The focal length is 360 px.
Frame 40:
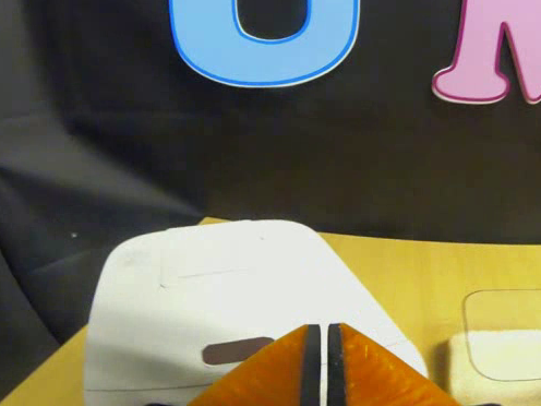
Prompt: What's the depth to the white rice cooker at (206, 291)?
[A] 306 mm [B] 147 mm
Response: [A] 306 mm

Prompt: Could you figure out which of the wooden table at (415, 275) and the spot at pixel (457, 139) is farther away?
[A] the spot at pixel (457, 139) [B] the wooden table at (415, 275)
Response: [B] the wooden table at (415, 275)

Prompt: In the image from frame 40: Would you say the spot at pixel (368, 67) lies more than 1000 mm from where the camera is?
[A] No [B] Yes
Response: [A] No

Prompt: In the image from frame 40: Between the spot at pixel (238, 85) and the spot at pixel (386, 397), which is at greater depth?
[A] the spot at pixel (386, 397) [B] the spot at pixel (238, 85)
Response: [B] the spot at pixel (238, 85)

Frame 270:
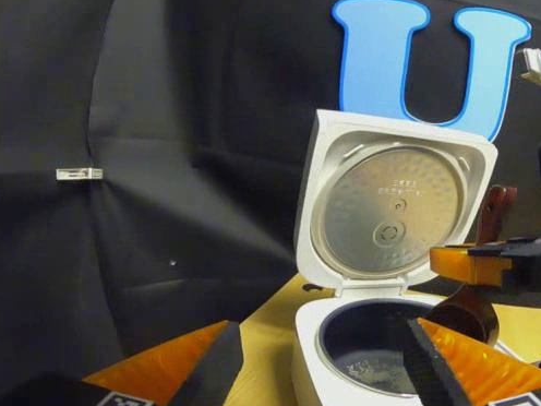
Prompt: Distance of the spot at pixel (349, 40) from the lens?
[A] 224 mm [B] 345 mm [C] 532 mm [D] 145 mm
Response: [C] 532 mm

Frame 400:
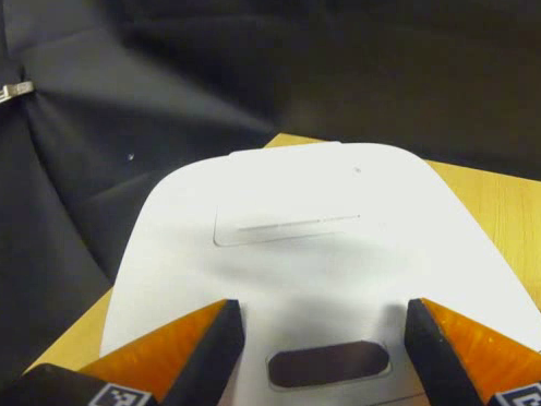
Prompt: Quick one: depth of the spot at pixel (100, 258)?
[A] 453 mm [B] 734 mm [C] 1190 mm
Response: [B] 734 mm

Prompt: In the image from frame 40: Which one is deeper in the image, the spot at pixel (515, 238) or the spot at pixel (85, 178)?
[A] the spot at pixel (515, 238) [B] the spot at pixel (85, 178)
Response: [B] the spot at pixel (85, 178)

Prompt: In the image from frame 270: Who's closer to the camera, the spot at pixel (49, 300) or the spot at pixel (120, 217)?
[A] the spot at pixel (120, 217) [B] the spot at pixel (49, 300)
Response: [B] the spot at pixel (49, 300)

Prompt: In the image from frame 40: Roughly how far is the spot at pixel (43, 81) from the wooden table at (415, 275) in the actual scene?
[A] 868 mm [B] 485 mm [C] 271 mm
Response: [A] 868 mm

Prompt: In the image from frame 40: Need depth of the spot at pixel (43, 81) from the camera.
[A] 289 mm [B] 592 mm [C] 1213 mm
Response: [B] 592 mm

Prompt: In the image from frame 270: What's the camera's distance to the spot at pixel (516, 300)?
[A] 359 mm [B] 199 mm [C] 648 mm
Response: [C] 648 mm

